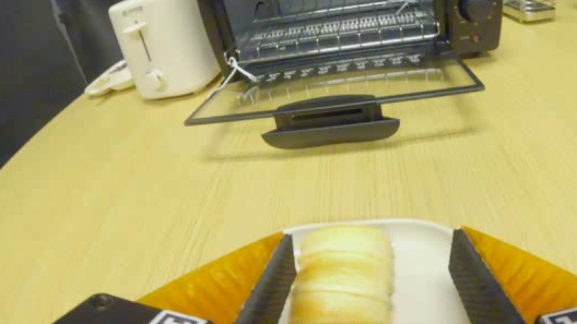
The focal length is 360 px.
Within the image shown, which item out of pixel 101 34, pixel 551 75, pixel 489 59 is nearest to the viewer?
pixel 551 75

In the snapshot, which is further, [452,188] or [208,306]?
[452,188]

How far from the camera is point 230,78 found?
406 millimetres

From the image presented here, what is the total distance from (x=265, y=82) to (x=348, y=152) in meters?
0.175

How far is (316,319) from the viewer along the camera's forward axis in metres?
0.142

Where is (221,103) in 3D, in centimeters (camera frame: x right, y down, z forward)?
(-7.9, -7.4, 40.3)

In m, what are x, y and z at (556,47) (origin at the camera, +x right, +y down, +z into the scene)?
(0.327, -0.155, 0.328)

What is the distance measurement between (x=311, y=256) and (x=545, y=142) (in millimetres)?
204

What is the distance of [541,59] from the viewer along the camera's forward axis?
1.037 feet

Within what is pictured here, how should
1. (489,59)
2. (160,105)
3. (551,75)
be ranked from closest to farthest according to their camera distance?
(551,75) < (489,59) < (160,105)

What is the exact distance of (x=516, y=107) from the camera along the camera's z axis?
0.879ft

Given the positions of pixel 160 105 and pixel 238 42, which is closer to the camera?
pixel 238 42

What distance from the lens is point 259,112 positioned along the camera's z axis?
0.288m

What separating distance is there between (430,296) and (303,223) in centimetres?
10.2

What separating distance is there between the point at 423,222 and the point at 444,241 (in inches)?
0.73

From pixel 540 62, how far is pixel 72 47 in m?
1.064

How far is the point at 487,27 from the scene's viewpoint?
1.018 ft

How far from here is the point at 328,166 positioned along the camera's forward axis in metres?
0.280

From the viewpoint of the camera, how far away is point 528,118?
0.825 ft

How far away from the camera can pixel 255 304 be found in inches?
4.23

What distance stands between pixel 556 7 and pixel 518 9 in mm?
131

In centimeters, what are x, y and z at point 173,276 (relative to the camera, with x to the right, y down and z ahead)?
(-8.3, 9.2, 22.9)

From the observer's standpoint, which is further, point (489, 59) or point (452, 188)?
point (489, 59)
